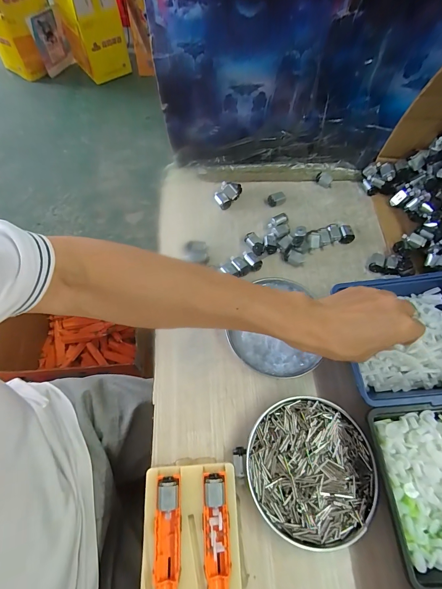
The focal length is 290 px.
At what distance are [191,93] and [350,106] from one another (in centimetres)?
23.7

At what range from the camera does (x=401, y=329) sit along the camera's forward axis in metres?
0.268

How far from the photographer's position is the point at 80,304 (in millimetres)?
247

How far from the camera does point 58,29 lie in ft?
5.165

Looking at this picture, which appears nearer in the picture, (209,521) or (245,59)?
(209,521)

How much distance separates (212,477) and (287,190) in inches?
17.06

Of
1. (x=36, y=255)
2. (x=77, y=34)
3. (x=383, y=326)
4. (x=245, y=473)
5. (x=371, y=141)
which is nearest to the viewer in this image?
(x=36, y=255)

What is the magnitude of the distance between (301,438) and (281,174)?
0.420 m

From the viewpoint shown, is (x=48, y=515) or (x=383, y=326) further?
(x=48, y=515)

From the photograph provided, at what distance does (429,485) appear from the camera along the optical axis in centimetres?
28.0

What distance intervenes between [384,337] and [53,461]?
0.387 metres

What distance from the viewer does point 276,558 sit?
287 millimetres

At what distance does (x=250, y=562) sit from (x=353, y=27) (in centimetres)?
60.6

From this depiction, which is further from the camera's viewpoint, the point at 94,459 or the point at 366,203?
the point at 366,203

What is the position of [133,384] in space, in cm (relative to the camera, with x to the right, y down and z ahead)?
(-13.7, 14.2, 46.1)

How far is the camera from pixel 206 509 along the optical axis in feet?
0.936

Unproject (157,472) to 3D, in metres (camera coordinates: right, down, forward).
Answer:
(-0.065, 0.182, 0.300)

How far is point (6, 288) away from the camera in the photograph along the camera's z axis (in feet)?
0.643

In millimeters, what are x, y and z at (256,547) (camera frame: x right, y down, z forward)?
(35, 250, 290)

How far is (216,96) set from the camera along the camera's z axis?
41.8cm

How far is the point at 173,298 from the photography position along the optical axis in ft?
0.801

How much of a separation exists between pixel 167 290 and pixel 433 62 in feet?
1.565

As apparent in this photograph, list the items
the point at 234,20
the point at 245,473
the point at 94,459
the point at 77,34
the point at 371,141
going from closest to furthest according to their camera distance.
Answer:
1. the point at 245,473
2. the point at 234,20
3. the point at 94,459
4. the point at 371,141
5. the point at 77,34
